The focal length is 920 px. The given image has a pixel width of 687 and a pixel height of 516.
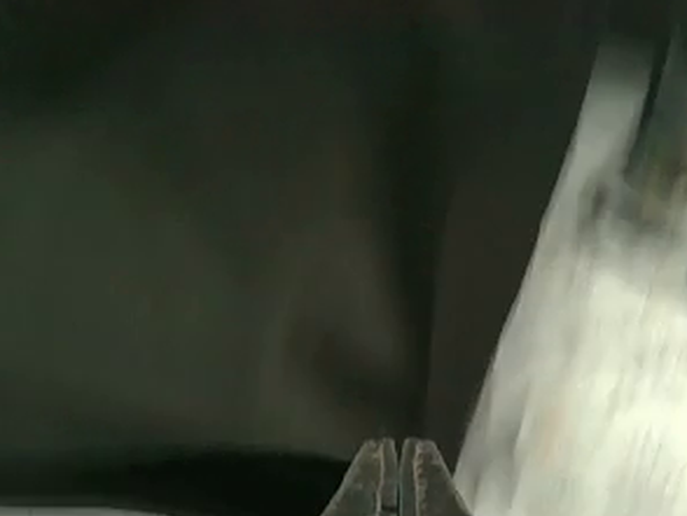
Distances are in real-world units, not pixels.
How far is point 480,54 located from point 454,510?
36.1cm

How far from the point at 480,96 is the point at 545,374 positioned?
13.6 cm

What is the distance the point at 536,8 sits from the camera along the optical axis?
459mm

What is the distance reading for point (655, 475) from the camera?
40.7 cm

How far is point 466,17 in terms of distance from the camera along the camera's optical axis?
452mm

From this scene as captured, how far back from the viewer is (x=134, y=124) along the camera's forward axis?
42.6cm

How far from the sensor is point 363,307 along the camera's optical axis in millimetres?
383

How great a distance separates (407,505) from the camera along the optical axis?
110mm

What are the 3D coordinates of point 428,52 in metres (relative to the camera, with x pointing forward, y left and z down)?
(0.443, -0.041, -0.097)

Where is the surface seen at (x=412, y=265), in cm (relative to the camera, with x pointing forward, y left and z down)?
(39.5, -3.0, 0.3)

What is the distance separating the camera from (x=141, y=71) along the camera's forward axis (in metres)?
0.441

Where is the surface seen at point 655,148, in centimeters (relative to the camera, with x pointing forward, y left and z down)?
(49.7, -17.1, -6.0)

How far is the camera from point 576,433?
42.4 centimetres

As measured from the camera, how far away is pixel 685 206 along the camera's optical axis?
47.6 cm

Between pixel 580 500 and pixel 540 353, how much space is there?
0.252 ft
